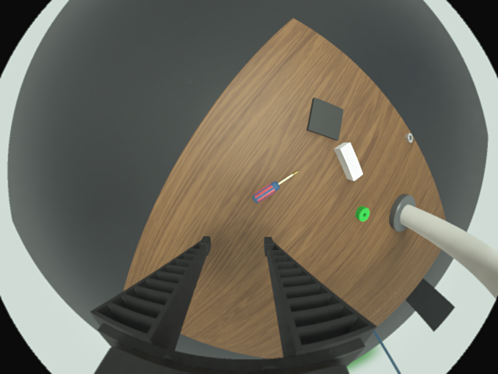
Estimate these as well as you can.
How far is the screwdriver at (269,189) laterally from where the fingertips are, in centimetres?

4.3 cm to the right

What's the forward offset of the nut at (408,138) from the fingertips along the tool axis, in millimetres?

105 mm

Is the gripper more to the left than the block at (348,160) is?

yes

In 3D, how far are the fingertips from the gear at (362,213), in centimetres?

25.0 cm

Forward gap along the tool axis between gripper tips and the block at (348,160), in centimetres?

9.4 cm

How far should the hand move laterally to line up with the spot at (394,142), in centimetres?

31.8 cm to the right

